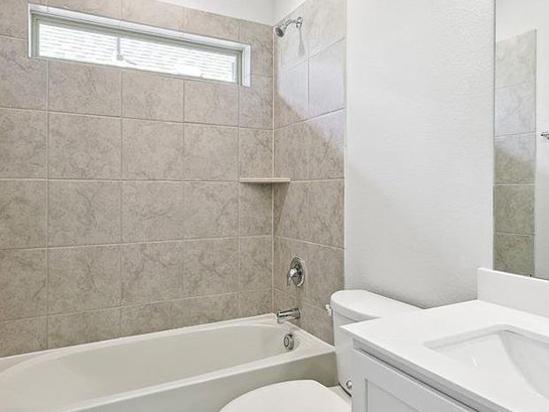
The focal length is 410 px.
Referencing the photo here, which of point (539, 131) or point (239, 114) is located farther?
point (239, 114)

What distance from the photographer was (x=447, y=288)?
1.42 meters

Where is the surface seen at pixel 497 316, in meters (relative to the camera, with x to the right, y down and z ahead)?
(0.60, 0.30, 1.10)

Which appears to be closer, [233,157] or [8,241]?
[8,241]

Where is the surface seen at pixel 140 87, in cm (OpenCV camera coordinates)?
(-72, -65, 225)

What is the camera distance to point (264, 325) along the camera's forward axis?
242 centimetres

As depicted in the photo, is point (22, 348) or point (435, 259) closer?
point (435, 259)

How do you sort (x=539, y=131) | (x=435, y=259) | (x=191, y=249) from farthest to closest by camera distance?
(x=191, y=249)
(x=435, y=259)
(x=539, y=131)

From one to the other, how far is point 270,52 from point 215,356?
1850 mm

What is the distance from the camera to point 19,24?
6.58ft

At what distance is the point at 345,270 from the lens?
1937mm

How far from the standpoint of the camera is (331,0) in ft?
6.55

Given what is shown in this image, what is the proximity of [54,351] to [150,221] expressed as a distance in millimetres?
769

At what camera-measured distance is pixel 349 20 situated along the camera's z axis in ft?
6.16

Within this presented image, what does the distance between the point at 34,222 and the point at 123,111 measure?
703 mm

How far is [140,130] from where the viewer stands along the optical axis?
2.26m

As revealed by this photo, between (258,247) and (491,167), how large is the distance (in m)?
1.58

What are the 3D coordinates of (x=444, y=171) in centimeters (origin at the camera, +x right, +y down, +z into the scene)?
(59, -12, 141)

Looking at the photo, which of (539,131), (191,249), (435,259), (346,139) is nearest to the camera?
(539,131)

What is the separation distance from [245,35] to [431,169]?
1.57 metres

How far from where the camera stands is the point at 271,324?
2.43 m

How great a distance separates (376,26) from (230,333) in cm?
178

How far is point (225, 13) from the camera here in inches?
96.4
